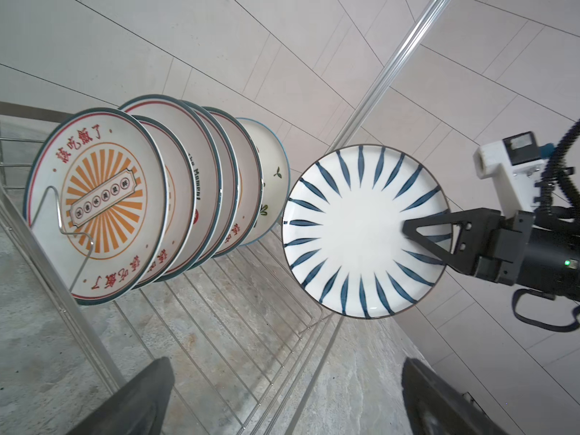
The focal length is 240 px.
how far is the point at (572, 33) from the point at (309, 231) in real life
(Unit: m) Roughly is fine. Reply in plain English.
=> Straight-line distance, the point at (309, 231) to the point at (572, 33): 0.73 meters.
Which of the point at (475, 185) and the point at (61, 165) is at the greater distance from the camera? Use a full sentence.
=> Between the point at (475, 185) and the point at (61, 165), the more distant from the lens is the point at (475, 185).
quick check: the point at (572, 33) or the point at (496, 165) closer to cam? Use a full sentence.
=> In the depth comparison of the point at (572, 33) and the point at (496, 165), the closer one is the point at (496, 165).
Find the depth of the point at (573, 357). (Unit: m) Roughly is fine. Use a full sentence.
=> Measured from the camera, the point at (573, 357) is 0.50 meters away.
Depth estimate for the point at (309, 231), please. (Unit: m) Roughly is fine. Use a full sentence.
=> The estimated depth of the point at (309, 231) from the camera is 0.33 meters.
